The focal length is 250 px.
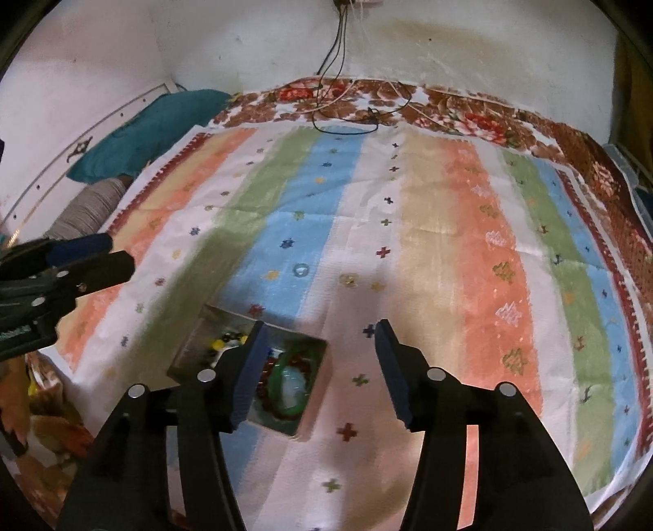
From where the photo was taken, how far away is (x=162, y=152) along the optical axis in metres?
0.648

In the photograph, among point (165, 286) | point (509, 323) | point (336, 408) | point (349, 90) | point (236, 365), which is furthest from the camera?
point (349, 90)

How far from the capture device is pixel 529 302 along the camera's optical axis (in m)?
0.268

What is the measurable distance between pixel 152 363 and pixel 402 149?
0.627 m

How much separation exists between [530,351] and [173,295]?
501 millimetres

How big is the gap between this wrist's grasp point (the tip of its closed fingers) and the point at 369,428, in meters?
0.146

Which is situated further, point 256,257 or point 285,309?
point 256,257

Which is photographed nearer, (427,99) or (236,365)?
(236,365)

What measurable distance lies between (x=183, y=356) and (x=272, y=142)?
0.574 m

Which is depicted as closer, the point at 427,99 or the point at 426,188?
the point at 426,188

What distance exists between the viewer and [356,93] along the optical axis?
2.446 ft

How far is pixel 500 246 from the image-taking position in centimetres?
32.9

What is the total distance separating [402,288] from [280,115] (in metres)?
0.721

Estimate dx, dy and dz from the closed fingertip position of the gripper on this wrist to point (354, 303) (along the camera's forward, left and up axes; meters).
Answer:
(0.169, -0.034, -0.007)

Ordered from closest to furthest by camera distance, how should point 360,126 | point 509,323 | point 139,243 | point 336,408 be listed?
point 336,408
point 509,323
point 139,243
point 360,126

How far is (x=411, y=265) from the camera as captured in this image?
322 millimetres

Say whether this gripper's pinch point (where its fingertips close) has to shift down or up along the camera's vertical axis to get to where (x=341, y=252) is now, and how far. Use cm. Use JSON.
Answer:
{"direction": "up", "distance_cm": 5.6}

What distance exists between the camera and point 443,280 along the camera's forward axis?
30.4 cm

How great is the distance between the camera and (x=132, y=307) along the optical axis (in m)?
0.311

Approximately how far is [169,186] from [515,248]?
0.772 m

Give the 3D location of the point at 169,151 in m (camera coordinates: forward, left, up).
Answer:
(0.663, 0.530, 0.391)

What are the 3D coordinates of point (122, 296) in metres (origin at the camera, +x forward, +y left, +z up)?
(0.327, 0.352, -0.051)

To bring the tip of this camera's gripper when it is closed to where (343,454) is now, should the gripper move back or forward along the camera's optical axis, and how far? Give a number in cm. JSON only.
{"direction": "forward", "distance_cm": 5.9}

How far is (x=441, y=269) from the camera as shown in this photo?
31.4cm

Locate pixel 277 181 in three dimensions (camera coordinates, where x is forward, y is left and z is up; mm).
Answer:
(482, 97, 173)

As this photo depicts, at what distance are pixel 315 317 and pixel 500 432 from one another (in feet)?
0.837

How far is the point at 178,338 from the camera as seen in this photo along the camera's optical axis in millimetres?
279
